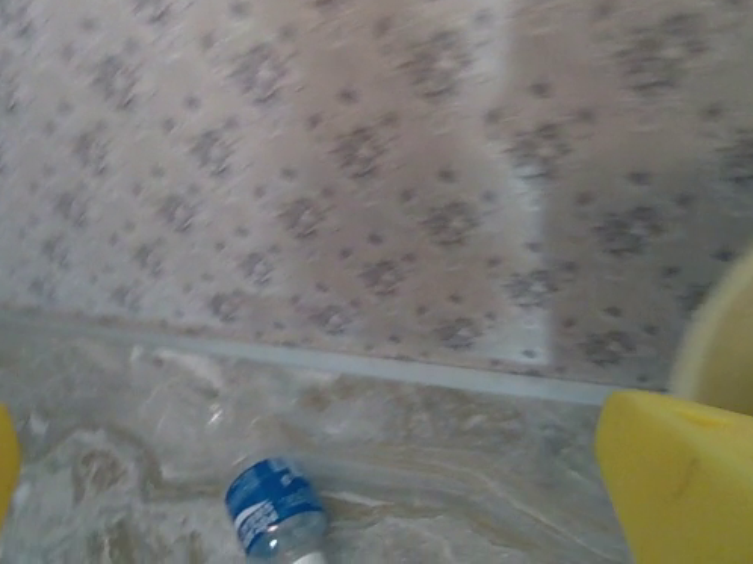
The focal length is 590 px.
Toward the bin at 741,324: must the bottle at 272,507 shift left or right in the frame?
right
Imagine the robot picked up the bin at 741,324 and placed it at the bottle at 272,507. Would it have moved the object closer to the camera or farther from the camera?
farther
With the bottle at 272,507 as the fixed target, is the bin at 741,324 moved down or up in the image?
down
